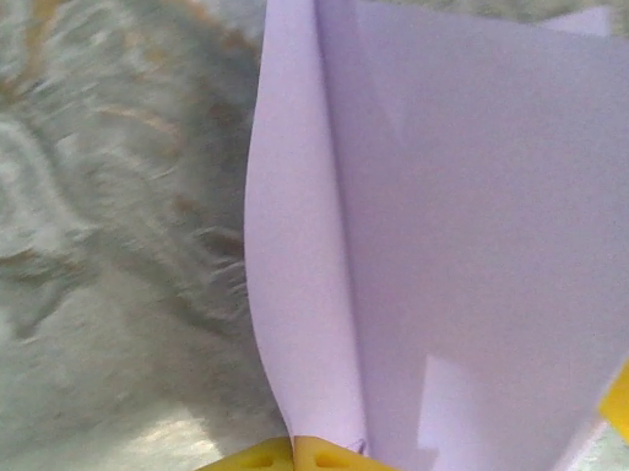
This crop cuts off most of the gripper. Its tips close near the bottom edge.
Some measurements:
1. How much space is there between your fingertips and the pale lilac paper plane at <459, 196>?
From the fingertips, the distance to the pale lilac paper plane at <459, 196> comes to 2.7in.
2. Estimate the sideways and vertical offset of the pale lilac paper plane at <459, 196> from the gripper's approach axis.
Aligning the claw with the pale lilac paper plane at <459, 196> in the gripper's frame takes 1.5in to the right and 1.7in up.
